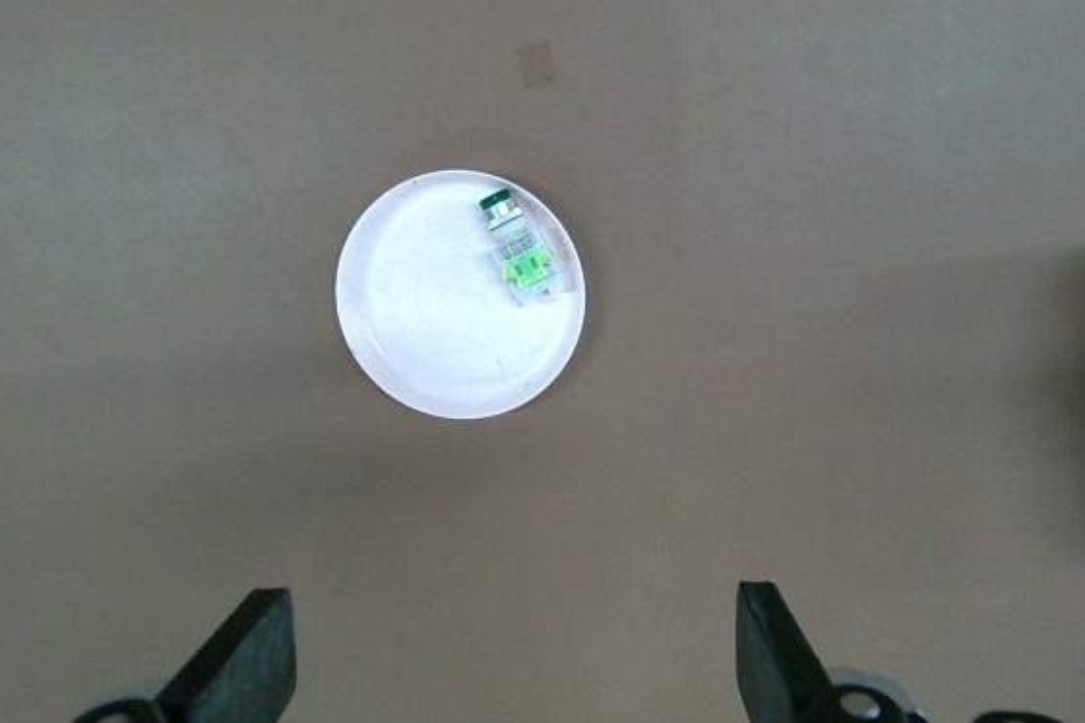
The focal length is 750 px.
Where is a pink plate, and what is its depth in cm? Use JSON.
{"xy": [429, 353], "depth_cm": 57.3}
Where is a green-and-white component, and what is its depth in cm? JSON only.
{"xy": [518, 254], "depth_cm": 53.3}
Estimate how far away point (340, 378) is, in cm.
58.3
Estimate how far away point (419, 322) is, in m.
0.570
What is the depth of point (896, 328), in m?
0.557
